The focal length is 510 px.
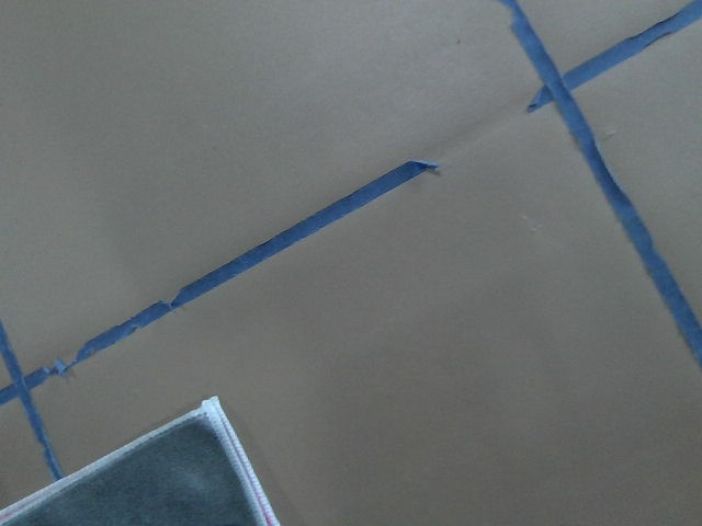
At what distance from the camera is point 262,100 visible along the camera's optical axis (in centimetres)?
32.3

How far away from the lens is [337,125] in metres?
0.312

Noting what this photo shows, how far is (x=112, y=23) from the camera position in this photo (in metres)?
0.347

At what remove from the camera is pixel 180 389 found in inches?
13.05

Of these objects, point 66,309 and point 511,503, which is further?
point 66,309

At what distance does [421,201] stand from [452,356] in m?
0.093

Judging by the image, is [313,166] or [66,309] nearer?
[313,166]

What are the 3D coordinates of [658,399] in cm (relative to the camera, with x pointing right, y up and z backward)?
(16.6, -7.5, -27.3)

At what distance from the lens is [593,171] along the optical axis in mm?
282

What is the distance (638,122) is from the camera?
0.910ft

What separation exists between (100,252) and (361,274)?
0.182 metres

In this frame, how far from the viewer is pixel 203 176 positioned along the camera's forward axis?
1.086ft

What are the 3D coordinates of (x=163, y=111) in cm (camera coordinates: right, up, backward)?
(-12.5, 10.0, -33.8)

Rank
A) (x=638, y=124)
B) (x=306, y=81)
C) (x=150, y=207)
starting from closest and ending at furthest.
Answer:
(x=638, y=124)
(x=306, y=81)
(x=150, y=207)

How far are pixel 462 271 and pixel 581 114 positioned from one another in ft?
0.360

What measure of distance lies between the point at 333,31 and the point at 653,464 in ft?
1.015

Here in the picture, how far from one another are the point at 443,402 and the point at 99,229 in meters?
0.254

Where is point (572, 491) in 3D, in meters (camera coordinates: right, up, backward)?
(0.122, -0.128, -0.282)

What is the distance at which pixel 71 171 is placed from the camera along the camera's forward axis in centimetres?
35.2

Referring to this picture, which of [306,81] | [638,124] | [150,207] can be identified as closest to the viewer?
[638,124]

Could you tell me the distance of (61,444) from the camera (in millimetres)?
349

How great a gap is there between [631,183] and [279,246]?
20.6 centimetres

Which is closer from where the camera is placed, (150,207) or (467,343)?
(467,343)
